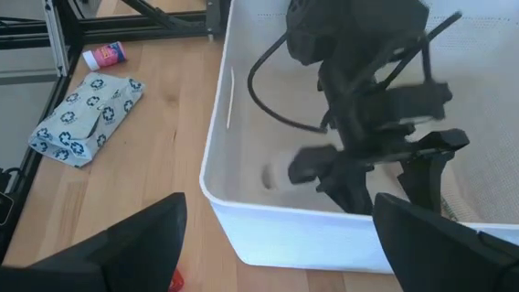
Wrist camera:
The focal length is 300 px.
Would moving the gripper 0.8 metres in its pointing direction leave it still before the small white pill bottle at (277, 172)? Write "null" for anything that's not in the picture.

No.

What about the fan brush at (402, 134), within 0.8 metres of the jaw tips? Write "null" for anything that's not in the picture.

null

